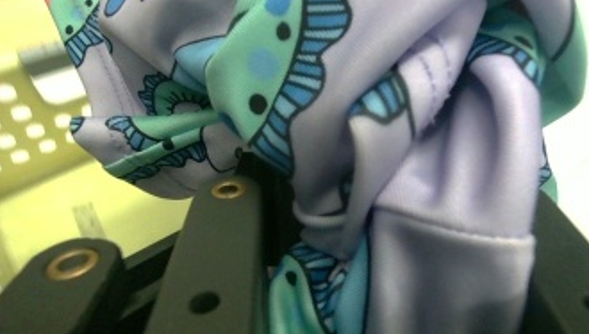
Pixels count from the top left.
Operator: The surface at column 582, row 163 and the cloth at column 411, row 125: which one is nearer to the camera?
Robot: The cloth at column 411, row 125
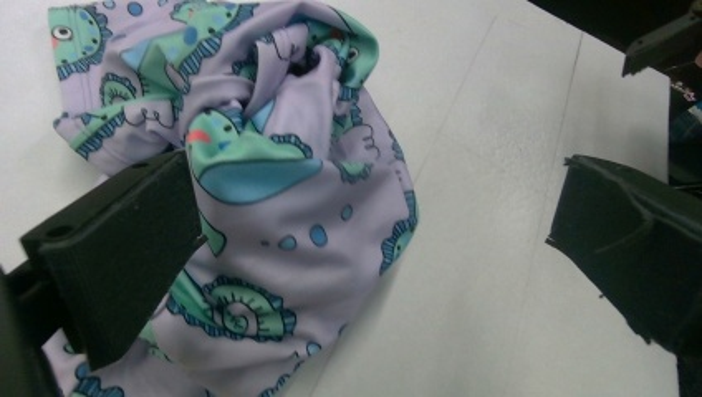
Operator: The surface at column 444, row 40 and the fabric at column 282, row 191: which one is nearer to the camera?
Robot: The fabric at column 282, row 191
